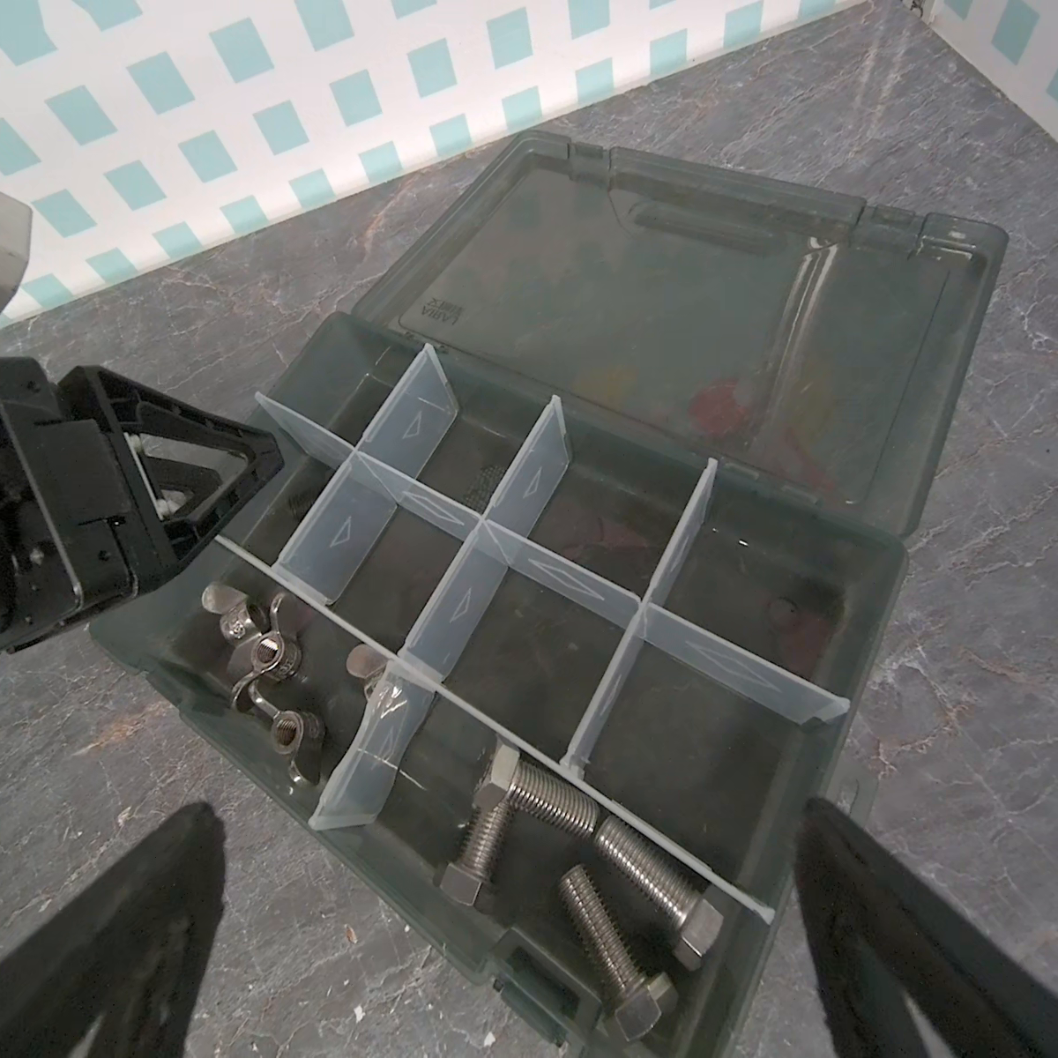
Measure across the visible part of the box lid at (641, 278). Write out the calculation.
Real size ≈ 30.4 cm
Edges: (445, 213), (960, 385)
Size in pixels = √((960 − 445)² + (385 − 213)²) = 543 px
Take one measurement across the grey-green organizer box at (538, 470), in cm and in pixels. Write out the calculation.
Real size ≈ 41.5 cm
Edges: (405, 917), (634, 151)
Size in pixels = √((634 − 405)² + (917 − 151)²) = 799 px
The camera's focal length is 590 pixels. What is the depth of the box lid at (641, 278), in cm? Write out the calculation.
Distance from the camera = focal length × real size / size in pixels = 590 × 30.4 / 543 = 33.0 cm
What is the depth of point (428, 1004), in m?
0.23
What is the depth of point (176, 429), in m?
0.21
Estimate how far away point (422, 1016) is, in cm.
22.7
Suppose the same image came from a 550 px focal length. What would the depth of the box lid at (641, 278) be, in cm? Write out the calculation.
Distance from the camera = focal length × real size / size in pixels = 550 × 30.4 / 543 = 30.8 cm
